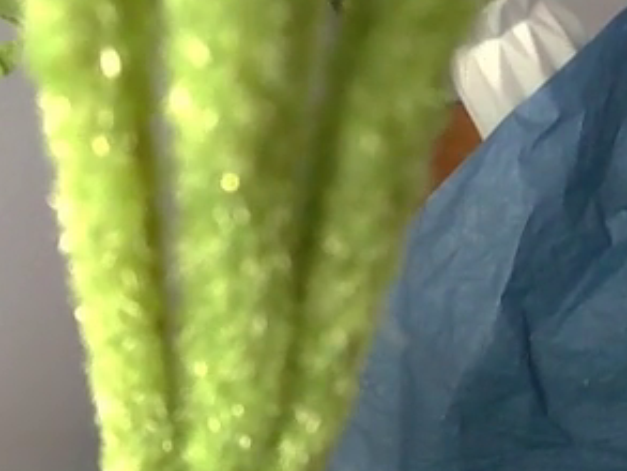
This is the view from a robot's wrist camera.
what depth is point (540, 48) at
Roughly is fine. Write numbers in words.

Fifty centimetres

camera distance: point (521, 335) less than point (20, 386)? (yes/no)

Yes

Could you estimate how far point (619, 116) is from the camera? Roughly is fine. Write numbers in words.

Fifty-two centimetres

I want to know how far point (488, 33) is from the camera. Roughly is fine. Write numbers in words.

Fifty centimetres

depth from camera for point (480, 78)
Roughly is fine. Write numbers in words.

Fifty-two centimetres

